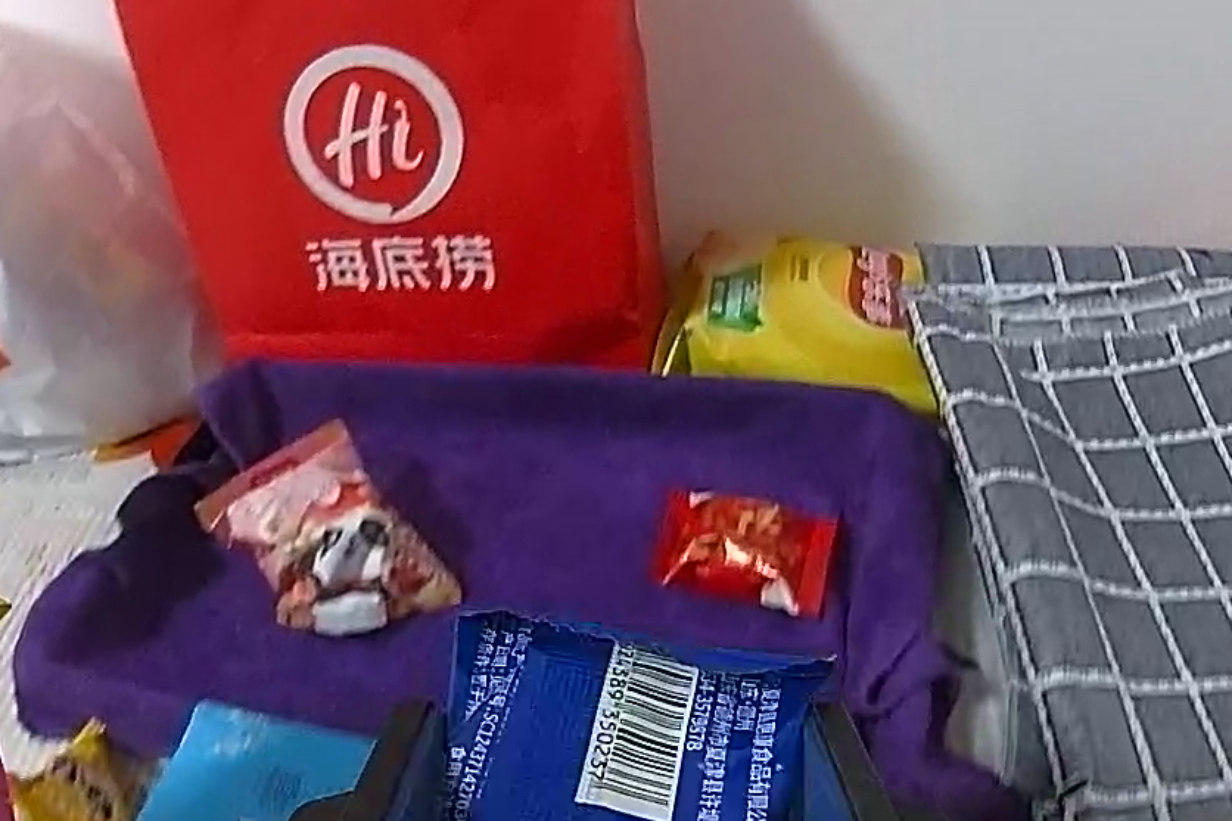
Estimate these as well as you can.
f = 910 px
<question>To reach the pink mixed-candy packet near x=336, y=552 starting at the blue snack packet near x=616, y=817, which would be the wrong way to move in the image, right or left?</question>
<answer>Right</answer>
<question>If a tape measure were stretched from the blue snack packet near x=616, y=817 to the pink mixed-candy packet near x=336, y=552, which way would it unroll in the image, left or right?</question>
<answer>Left</answer>
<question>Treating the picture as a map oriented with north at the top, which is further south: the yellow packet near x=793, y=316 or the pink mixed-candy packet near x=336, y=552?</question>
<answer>The pink mixed-candy packet</answer>
